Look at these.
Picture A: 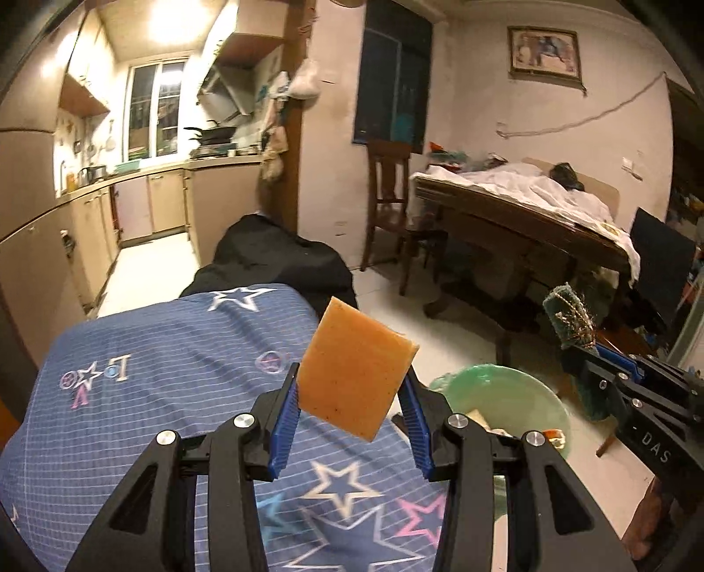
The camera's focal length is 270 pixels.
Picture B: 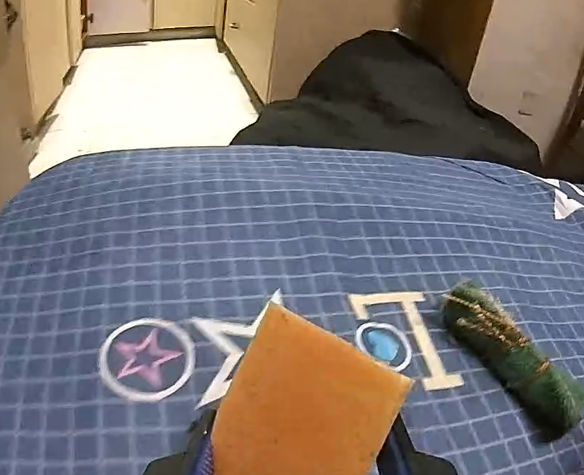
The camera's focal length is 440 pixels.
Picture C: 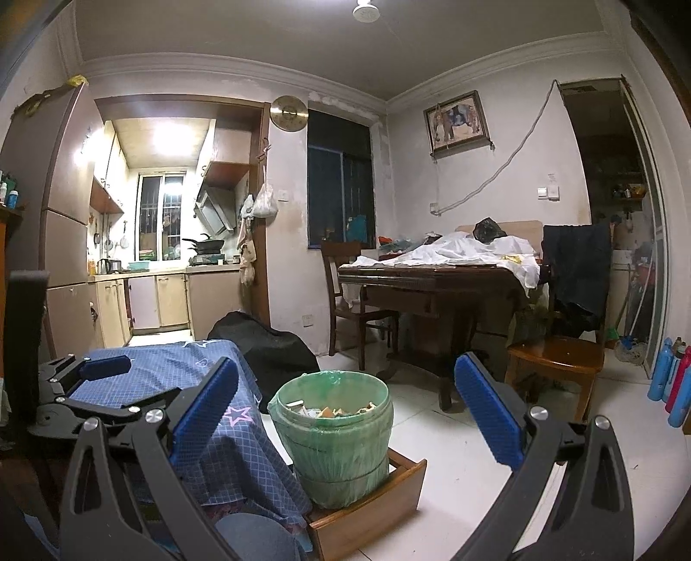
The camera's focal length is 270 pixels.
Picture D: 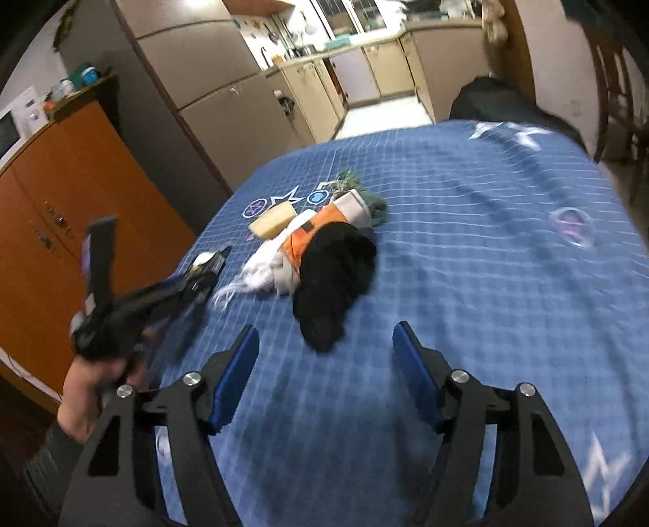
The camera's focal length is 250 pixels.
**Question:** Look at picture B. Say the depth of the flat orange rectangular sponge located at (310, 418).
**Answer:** ~9 cm

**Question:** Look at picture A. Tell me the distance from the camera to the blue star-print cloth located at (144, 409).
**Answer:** ~24 cm

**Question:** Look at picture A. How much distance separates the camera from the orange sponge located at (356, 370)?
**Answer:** ~10 cm

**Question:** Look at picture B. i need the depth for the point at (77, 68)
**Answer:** ~212 cm

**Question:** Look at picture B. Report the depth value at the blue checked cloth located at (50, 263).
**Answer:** ~20 cm

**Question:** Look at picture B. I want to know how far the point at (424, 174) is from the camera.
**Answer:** ~32 cm

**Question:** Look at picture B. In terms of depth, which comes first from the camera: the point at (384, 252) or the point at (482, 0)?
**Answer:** the point at (384, 252)

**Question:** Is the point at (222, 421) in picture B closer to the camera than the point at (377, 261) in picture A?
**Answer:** yes

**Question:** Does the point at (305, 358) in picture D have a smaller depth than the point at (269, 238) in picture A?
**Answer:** yes

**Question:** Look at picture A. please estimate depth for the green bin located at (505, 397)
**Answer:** ~42 cm

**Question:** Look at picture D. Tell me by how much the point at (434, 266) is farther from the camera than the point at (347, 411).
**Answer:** ~4 cm

